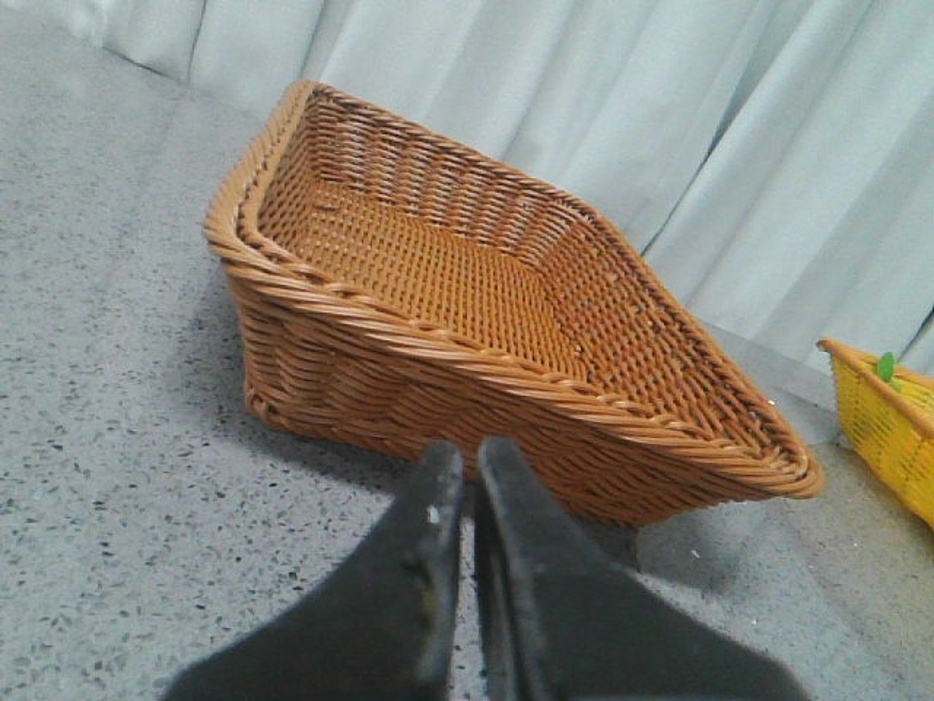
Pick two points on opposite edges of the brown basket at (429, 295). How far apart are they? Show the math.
Real size ≈ 22.9 cm
Edge pixels: (208, 216), (821, 482)
Size in the image = √((821 - 208)² + (482 - 216)²) = 668 px
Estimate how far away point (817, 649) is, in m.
0.295
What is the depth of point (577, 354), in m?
0.417
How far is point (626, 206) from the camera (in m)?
0.654
